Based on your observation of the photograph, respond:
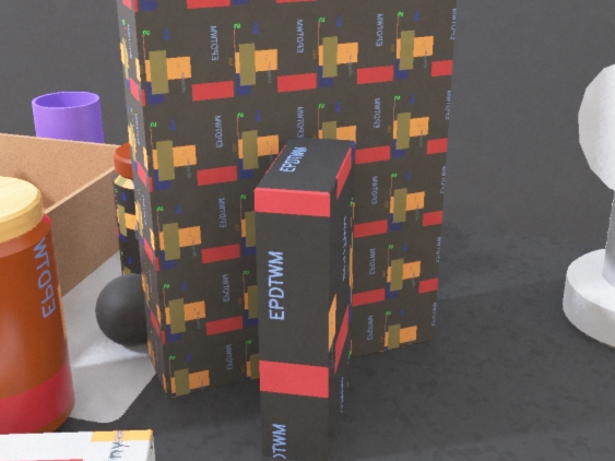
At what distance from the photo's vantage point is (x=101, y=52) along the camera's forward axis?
47.85 inches

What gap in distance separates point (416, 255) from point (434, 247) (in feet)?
0.046

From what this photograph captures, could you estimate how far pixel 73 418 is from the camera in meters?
0.536

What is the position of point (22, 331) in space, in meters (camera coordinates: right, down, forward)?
(-0.160, 0.057, 0.478)

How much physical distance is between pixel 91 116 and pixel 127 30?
15.19 inches

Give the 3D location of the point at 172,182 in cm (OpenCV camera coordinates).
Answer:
(-7.9, -2.8, 50.0)

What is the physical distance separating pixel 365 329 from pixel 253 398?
9.4cm

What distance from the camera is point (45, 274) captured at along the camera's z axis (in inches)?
19.10

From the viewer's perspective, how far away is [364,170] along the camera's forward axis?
0.546 meters

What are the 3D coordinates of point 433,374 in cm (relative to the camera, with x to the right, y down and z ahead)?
(8.6, 9.8, 58.2)

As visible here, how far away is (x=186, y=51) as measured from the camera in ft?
1.555

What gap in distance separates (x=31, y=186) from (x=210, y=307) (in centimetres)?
13.2

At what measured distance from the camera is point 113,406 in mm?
548

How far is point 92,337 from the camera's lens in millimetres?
628

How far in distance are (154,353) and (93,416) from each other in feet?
0.197

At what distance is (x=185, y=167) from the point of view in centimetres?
49.9

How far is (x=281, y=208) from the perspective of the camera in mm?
436

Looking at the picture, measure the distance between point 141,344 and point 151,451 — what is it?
154 millimetres
